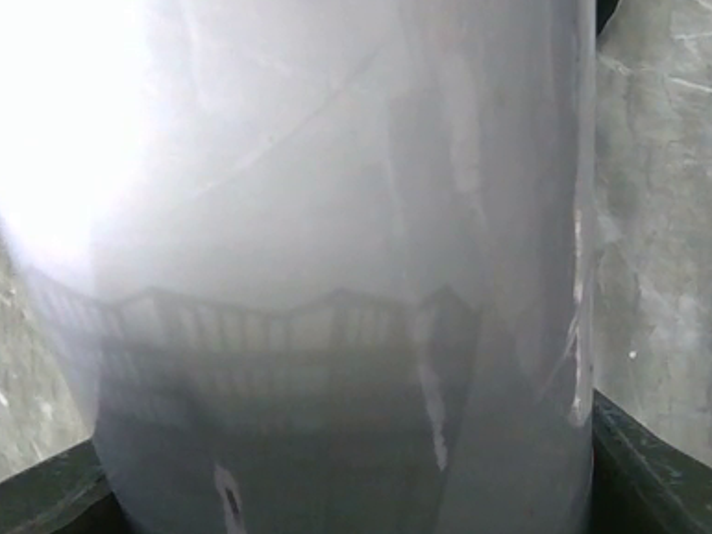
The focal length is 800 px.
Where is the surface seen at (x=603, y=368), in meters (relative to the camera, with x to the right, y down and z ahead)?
(0.083, 0.034, 0.259)

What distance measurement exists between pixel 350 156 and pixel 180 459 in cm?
3.4

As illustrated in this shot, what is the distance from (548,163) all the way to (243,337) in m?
0.030

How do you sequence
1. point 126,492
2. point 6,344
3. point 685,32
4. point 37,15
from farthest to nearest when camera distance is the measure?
1. point 6,344
2. point 685,32
3. point 126,492
4. point 37,15

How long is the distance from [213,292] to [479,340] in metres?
0.023

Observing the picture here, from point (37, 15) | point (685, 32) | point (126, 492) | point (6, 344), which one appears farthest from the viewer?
point (6, 344)

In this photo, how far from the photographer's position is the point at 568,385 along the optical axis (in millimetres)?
82

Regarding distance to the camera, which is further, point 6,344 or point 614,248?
point 6,344

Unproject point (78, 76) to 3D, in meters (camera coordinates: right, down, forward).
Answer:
(-0.020, -0.014, 0.060)

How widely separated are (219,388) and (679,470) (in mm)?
60

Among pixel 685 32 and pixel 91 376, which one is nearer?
pixel 91 376

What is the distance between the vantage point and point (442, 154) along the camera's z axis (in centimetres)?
6.3

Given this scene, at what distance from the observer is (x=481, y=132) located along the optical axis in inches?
2.51

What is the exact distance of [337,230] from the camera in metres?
0.063

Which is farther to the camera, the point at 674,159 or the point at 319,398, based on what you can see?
the point at 674,159

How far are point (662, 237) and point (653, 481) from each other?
0.171m

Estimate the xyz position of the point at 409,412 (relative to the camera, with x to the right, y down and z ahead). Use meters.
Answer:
(0.005, 0.013, 0.070)

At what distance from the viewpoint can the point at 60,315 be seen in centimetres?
7.3

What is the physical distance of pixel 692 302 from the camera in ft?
0.801

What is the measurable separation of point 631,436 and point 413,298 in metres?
0.057

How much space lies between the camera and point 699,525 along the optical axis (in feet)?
0.255

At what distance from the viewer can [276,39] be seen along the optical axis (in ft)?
0.188

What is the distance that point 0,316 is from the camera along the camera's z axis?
389mm
